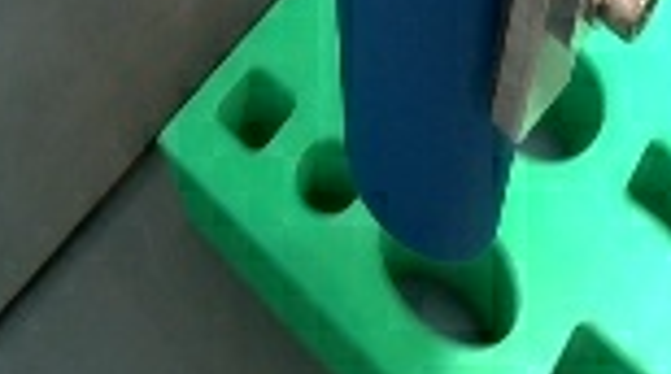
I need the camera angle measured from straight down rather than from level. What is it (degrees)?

31 deg.

